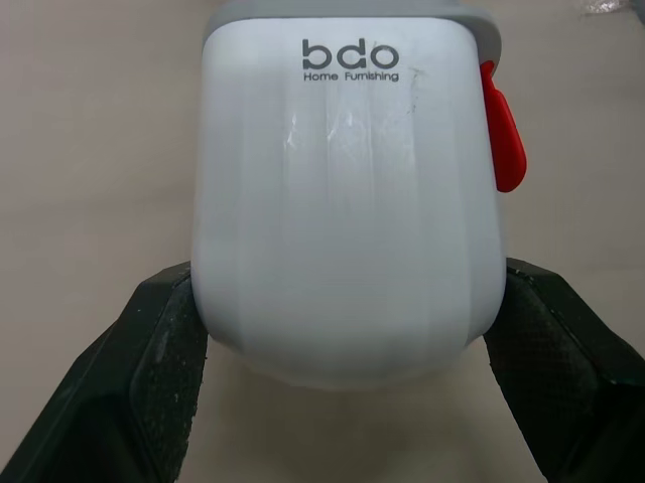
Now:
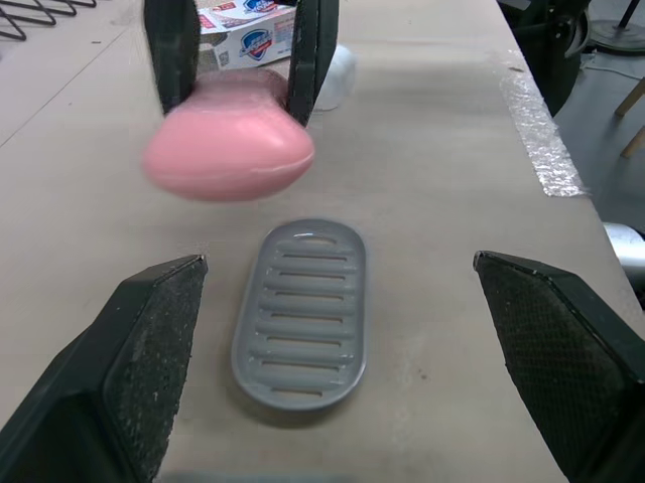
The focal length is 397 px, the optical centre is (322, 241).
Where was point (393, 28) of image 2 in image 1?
out of view
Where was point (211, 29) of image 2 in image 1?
out of view
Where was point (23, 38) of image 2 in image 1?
out of view
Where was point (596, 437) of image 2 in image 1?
on the gripper
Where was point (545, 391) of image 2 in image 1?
on the gripper
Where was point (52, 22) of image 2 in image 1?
out of view
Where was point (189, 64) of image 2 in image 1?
moved
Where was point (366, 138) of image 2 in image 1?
out of view
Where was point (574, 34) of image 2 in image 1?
out of view
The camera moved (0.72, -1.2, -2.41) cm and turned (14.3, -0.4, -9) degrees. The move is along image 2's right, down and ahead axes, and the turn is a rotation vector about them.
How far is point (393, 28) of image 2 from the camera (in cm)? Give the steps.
Match in image 1: out of view, so can't triangulate
Depth by eye: about 39.2 cm
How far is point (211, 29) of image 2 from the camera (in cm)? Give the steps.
Match in image 1: out of view, so can't triangulate
Depth by eye: about 30.4 cm
